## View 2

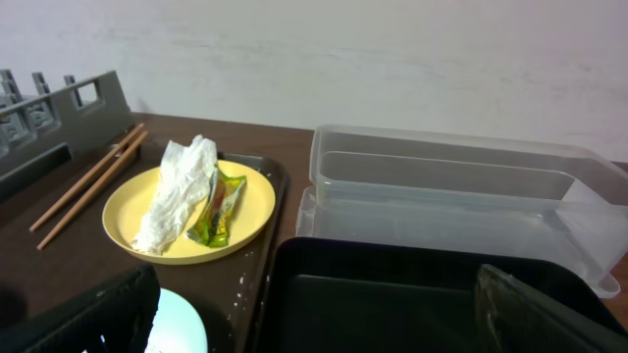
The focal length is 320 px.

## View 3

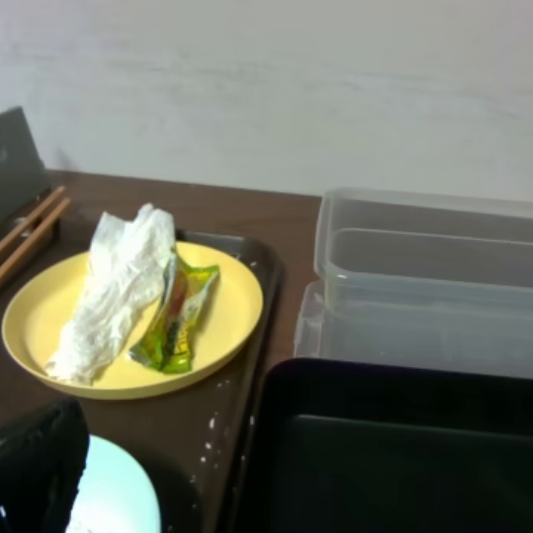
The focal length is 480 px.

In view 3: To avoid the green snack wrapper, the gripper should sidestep right.
